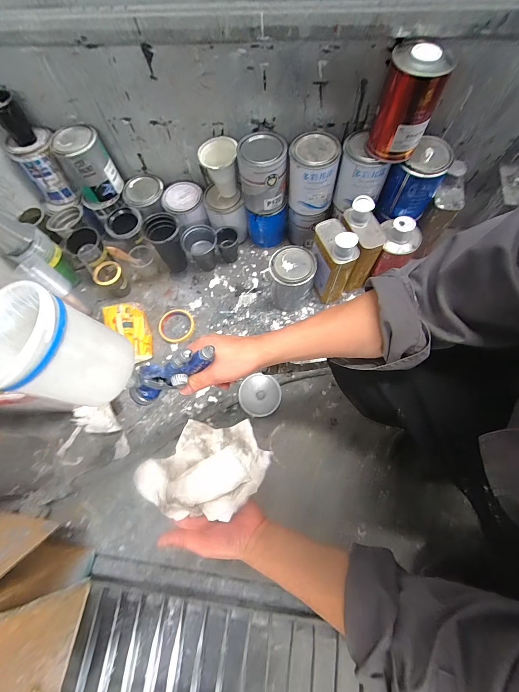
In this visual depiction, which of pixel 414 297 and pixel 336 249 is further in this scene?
pixel 336 249

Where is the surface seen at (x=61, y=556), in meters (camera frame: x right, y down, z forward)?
(-0.351, 0.372, 0.516)

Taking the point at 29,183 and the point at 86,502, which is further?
the point at 29,183

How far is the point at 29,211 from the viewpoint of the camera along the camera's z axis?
2.401 ft

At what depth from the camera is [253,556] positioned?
367mm

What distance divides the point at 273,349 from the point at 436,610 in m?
0.299

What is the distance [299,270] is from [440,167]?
0.336m

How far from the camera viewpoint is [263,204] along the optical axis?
703mm

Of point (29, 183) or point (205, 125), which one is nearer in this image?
point (205, 125)

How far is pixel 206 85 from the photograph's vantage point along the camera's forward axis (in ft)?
1.919

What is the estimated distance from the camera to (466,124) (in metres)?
0.600

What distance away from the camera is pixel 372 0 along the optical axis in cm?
43.5

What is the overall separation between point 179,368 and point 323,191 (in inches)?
21.02

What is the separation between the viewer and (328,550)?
35.6 centimetres

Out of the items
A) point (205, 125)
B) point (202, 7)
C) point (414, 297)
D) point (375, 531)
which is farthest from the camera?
point (205, 125)

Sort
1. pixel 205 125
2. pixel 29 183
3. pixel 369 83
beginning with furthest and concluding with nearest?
pixel 29 183 > pixel 205 125 > pixel 369 83

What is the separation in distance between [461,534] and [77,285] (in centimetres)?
113.3

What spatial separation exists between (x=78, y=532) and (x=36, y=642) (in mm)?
232

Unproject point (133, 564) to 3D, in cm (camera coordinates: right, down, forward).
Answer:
(-25.7, 44.5, 59.4)

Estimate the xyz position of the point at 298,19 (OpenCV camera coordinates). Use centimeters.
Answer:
(6.1, -51.0, 45.6)

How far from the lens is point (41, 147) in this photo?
66.6 centimetres

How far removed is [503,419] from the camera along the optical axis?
1.142ft

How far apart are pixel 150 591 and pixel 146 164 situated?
1001 mm
